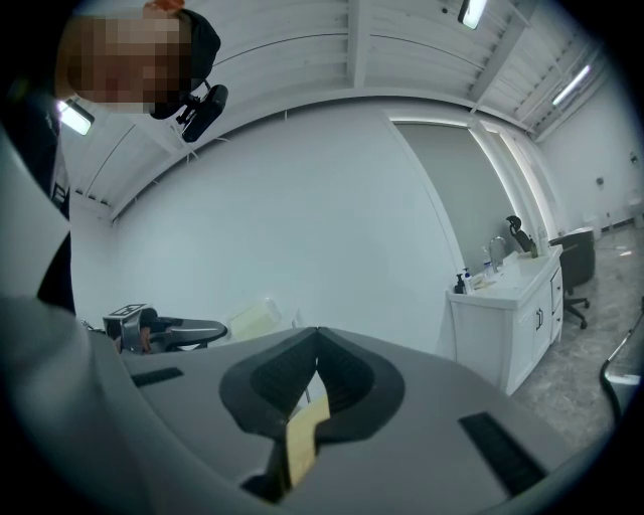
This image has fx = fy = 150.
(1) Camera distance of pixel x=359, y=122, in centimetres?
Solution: 108.8 centimetres
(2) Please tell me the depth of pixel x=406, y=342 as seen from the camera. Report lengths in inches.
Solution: 30.6 inches
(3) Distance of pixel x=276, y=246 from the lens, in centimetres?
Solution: 93.8 centimetres
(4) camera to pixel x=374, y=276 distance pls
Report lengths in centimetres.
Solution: 86.2 centimetres
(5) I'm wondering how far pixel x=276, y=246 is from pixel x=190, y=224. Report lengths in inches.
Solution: 32.7 inches
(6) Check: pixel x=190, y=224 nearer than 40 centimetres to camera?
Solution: no
